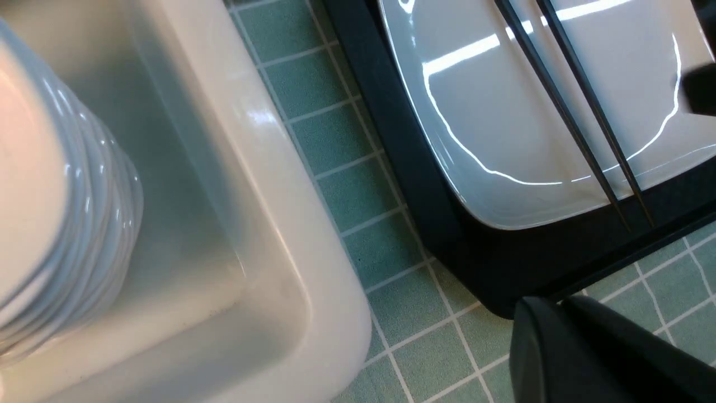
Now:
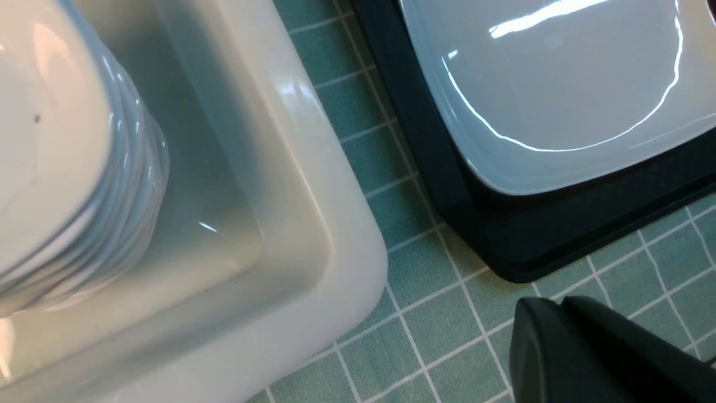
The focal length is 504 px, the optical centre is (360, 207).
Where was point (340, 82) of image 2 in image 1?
[327, 112]
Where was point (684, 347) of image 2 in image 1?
hidden
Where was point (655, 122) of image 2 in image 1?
[651, 150]
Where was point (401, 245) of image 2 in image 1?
[390, 280]
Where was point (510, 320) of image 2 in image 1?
[505, 356]
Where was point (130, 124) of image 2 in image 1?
[93, 167]
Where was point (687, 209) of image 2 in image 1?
[685, 239]
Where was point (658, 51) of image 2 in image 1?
[652, 77]
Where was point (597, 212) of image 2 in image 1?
[593, 244]
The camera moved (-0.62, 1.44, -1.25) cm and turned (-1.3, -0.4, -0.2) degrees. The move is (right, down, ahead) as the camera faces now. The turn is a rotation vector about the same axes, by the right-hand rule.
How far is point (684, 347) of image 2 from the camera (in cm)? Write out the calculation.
Match in image 1: hidden, so can't triangulate
Depth by eye ~ 37.7 cm
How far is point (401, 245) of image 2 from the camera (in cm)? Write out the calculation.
Match in image 1: (390, 280)
Lens distortion: small
With the camera's turn undone = (390, 280) rotated by (1.3, 0.4, 0.2) degrees = (393, 269)
Disparity in y = 269 - 245 = 24 px
Pixels from centre = 269 - 207 = 62 px
Depth = (focal length * move down - pixels from centre * move ahead) / disparity = (504 * 1.44 - 62 * (-1.25)) / 24 = (725.76 - (-77.5)) / 24 = 803.26 / 24 = 33.5 cm
